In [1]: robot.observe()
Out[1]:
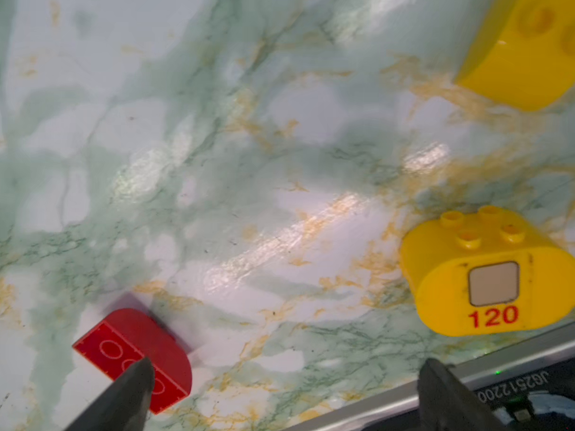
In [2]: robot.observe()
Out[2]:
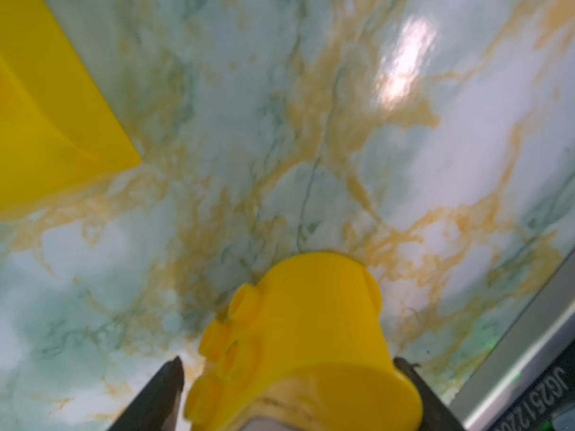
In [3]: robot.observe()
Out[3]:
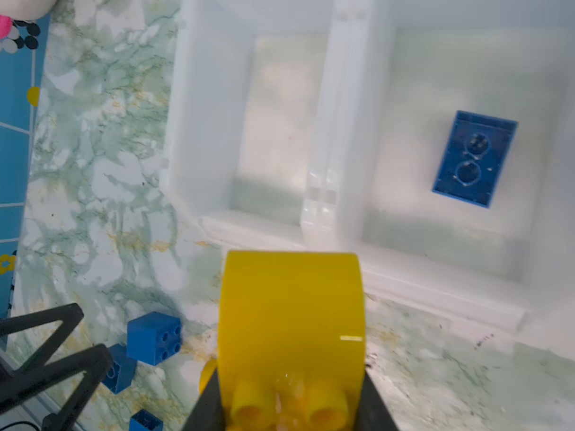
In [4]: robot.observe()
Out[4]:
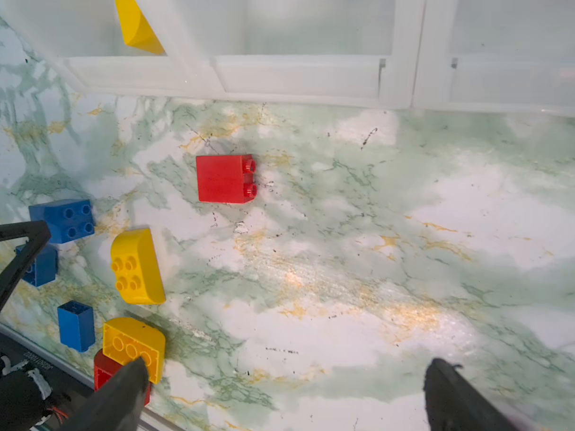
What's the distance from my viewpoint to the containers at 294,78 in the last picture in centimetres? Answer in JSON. {"estimate_cm": 16.5}
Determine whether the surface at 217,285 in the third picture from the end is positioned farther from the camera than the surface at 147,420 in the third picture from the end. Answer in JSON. {"estimate": true}
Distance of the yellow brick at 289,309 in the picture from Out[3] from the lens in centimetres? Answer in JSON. {"estimate_cm": 7.3}
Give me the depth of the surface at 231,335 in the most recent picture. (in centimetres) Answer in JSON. {"estimate_cm": 26.7}
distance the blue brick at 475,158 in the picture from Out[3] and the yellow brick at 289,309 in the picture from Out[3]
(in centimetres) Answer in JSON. {"estimate_cm": 16.6}
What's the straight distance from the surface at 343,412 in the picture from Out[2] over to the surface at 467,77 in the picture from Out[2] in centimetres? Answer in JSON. {"estimate_cm": 7.0}
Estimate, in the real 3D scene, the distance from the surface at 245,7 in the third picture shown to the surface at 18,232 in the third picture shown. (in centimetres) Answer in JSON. {"estimate_cm": 52.8}
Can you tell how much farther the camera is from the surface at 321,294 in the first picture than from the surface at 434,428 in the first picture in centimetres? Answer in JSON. {"estimate_cm": 8.8}
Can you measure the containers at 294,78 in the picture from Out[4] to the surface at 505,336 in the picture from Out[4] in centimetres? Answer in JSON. {"estimate_cm": 18.5}
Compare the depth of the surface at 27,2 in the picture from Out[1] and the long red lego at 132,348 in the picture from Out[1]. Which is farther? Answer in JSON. {"estimate": "long red lego at 132,348 in the picture from Out[1]"}
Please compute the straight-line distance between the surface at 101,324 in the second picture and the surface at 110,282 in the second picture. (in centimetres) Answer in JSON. {"estimate_cm": 1.7}
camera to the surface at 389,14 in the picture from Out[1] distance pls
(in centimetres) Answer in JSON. {"estimate_cm": 11.9}
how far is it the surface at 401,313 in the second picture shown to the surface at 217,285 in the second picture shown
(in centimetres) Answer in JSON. {"estimate_cm": 5.5}
